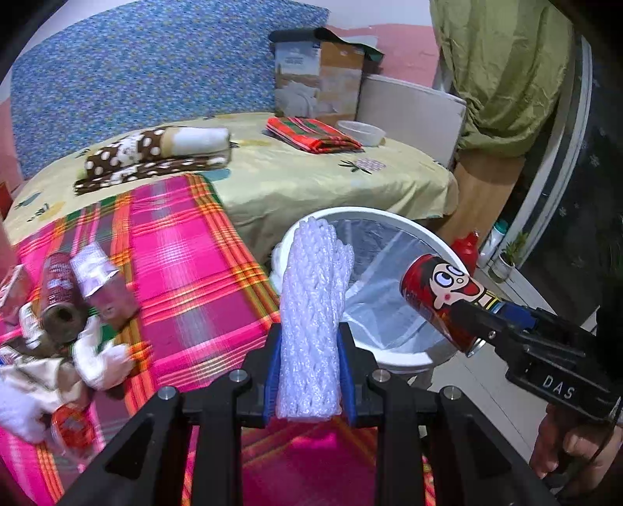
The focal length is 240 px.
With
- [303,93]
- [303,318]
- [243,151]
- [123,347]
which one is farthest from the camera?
[303,93]

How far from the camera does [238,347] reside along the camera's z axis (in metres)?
0.172

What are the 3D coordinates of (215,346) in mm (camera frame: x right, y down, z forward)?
(-71, 59, 168)

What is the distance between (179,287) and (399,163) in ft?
2.845

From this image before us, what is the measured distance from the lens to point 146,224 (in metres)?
0.259

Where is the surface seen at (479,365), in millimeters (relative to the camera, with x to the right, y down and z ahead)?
(644, 363, 682)

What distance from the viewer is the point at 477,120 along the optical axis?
65.9 centimetres

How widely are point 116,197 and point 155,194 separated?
0.074 metres

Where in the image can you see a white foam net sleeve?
(312,323)

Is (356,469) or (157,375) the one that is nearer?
(356,469)

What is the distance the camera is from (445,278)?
0.523 feet

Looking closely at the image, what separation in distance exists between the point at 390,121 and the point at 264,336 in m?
1.242

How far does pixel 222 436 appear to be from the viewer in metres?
0.049

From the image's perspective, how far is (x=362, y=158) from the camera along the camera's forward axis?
0.777 meters

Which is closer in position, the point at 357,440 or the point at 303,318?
the point at 303,318

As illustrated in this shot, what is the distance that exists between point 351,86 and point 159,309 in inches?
50.30

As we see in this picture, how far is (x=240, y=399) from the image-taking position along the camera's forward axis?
68mm

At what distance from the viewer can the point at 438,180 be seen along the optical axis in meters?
0.764
